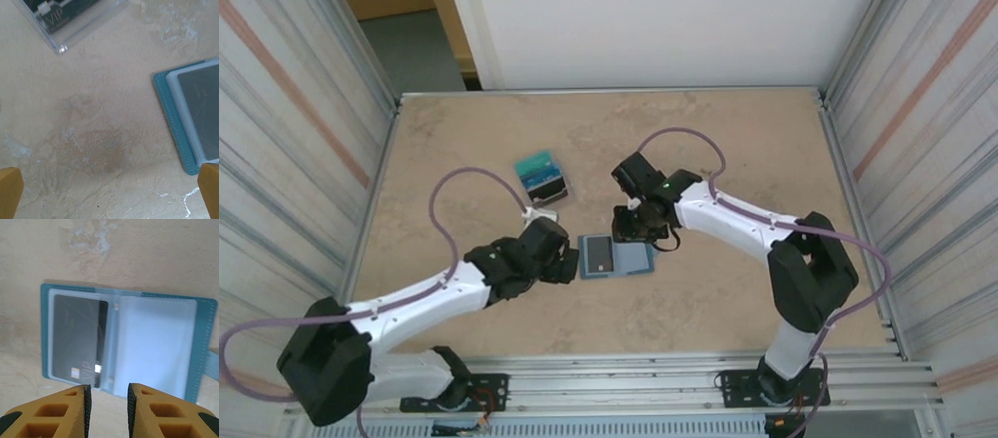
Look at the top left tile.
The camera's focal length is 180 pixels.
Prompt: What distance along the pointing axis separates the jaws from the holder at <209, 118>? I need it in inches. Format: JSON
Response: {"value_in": 3.0}

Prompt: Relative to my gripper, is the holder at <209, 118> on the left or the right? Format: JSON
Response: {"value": "right"}

